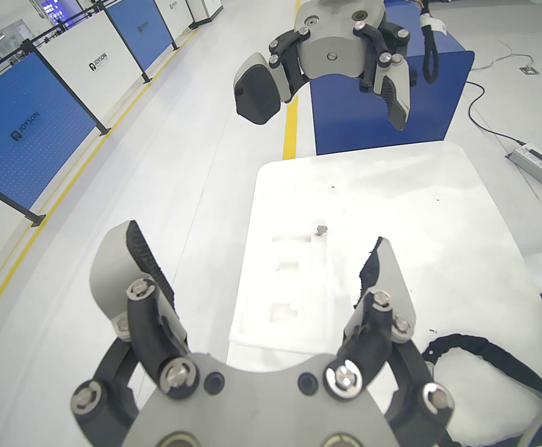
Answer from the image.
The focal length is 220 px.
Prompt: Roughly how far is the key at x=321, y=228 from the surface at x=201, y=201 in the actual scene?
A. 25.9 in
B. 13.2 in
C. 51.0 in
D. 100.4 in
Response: C

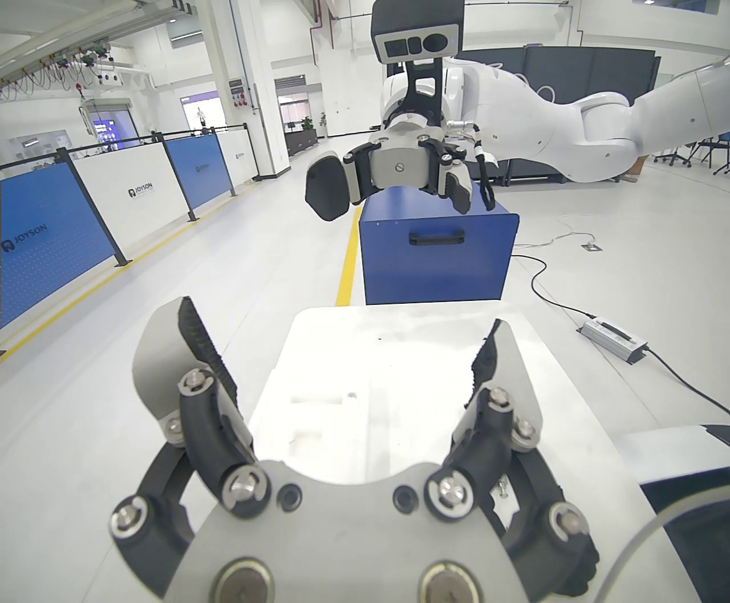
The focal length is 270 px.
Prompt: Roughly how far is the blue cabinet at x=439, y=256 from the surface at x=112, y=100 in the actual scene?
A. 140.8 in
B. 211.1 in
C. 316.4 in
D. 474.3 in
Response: C

